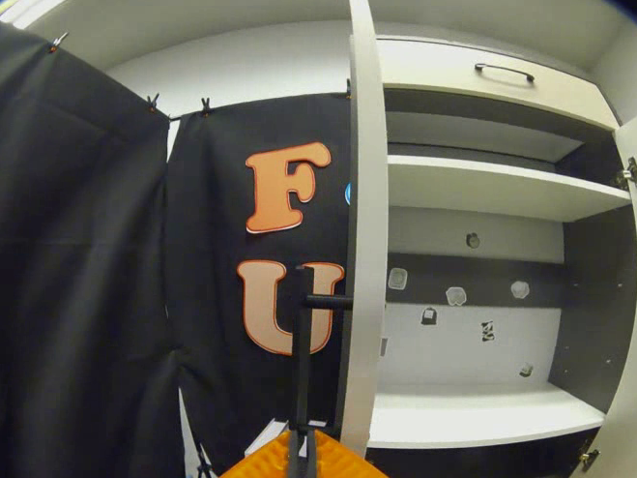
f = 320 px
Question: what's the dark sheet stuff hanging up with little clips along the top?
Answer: it's a black cloth curtain or backdrop.

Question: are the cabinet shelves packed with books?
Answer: no, they're not

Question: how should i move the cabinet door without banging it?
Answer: hold its handle and swing it slowly

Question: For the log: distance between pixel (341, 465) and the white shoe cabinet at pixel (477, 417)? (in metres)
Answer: 0.488

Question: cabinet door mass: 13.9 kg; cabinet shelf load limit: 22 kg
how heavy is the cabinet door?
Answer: the cabinet door has a mass of 13.9 kg.

